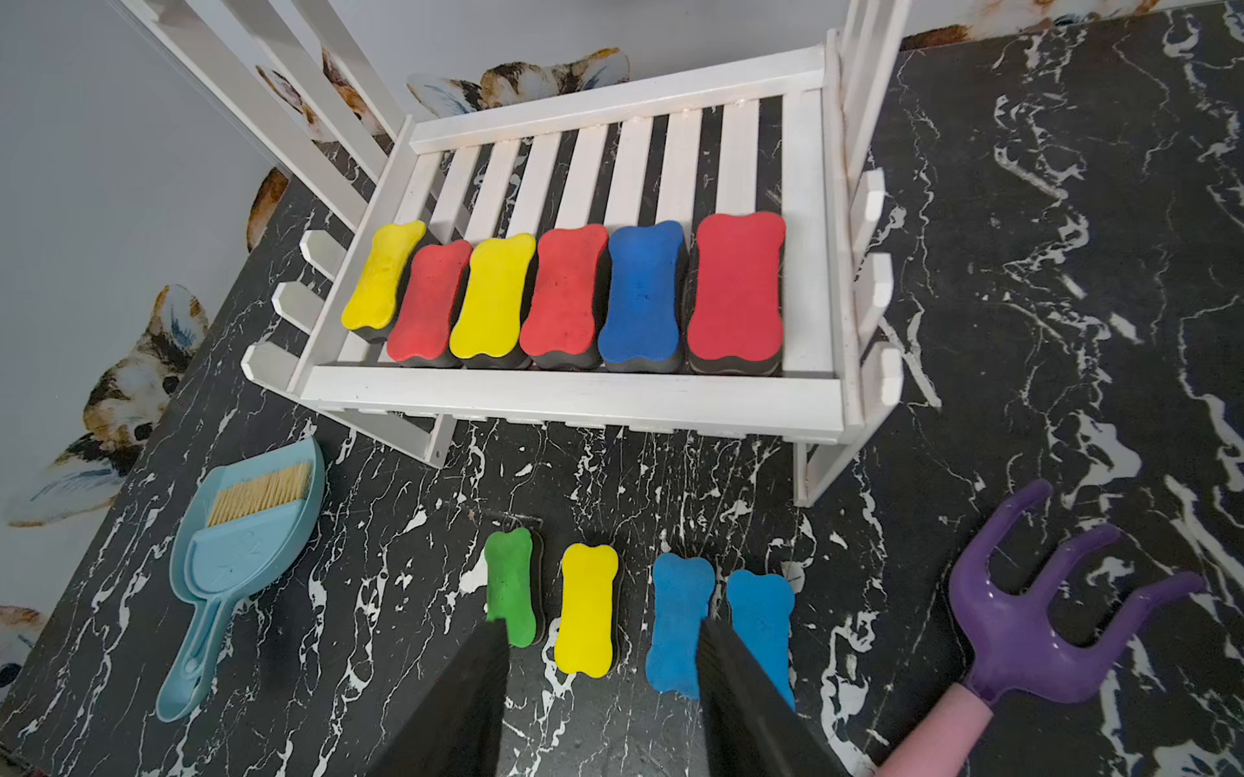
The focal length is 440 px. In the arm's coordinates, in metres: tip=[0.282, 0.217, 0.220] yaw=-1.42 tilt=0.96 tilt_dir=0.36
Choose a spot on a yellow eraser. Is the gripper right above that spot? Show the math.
Yellow eraser: at (589, 564)
Going straight down, the gripper lands at: (698, 634)
Error right in the picture ≈ -0.066 m
Error up in the picture ≈ 0.038 m
Picture right, in the arm's axes = (cos(yaw), sin(yaw)) = (cos(-1.42), sin(-1.42)) = (0.150, -0.989)
Picture up, in the arm's axes = (-sin(yaw), cos(yaw)) = (0.989, 0.150)
Move = error right × picture right + error up × picture up = -0.066 × (0.150, -0.989) + 0.038 × (0.989, 0.150) = (0.028, 0.071) m
New position = tip + move = (0.282, 0.217) + (0.028, 0.071) = (0.310, 0.288) m
Distance to move = √(0.028² + 0.071²) = 0.076 m
Lined up (within 0.02 m)? 0.076 ≥ 0.02, so no
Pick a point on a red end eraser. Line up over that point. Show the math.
Red end eraser: at (564, 322)
Going straight down, the gripper lands at: (698, 634)
Error right in the picture ≈ -0.036 m
Error up in the picture ≈ 0.121 m
Picture right, in the arm's axes = (cos(yaw), sin(yaw)) = (cos(-1.42), sin(-1.42)) = (0.150, -0.989)
Picture up, in the arm's axes = (-sin(yaw), cos(yaw)) = (0.989, 0.150)
Move = error right × picture right + error up × picture up = -0.036 × (0.150, -0.989) + 0.121 × (0.989, 0.150) = (0.114, 0.054) m
New position = tip + move = (0.282, 0.217) + (0.114, 0.054) = (0.396, 0.271) m
Distance to move = √(0.114² + 0.054²) = 0.126 m
Lined up before moving (within 0.02 m)? 0.126 ≥ 0.02, so no
